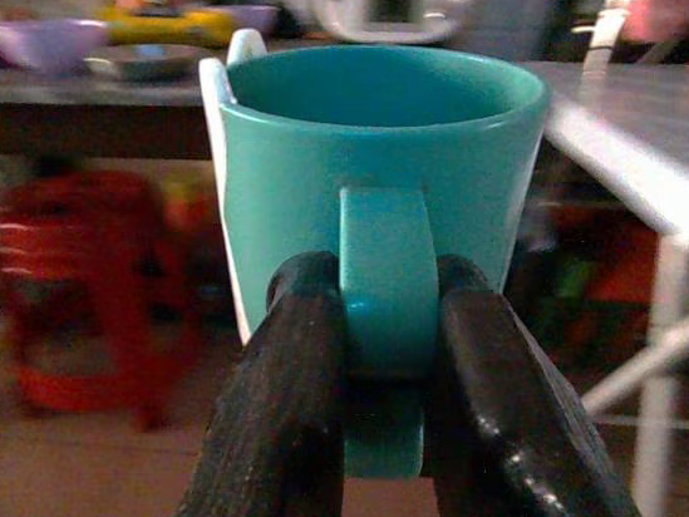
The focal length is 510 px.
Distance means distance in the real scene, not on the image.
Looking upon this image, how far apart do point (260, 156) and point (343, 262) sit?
33 mm

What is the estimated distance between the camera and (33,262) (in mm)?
881

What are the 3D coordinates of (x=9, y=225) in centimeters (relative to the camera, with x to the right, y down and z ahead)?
(-59.6, -5.9, 87.2)

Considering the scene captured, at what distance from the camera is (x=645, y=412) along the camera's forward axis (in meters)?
0.738

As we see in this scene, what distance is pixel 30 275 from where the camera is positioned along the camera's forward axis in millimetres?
889

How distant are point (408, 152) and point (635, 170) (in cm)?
40.8

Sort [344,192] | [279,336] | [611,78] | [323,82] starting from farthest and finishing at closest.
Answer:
[611,78], [323,82], [344,192], [279,336]

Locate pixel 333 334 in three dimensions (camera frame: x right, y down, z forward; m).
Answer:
(-0.002, 0.010, 0.068)

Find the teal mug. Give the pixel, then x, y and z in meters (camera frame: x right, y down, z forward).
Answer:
(379, 191), at (0.006, -0.012, 0.090)

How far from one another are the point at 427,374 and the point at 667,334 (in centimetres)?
71.6

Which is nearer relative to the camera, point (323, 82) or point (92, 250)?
point (323, 82)

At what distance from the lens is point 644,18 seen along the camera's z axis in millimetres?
823

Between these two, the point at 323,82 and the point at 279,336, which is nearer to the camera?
the point at 279,336

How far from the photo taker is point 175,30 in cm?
87.6

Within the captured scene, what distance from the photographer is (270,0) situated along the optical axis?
1117 millimetres

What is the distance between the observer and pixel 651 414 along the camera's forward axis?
28.83 inches

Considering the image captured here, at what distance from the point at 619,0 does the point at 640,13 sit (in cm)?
3.9

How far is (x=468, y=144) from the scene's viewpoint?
0.302ft
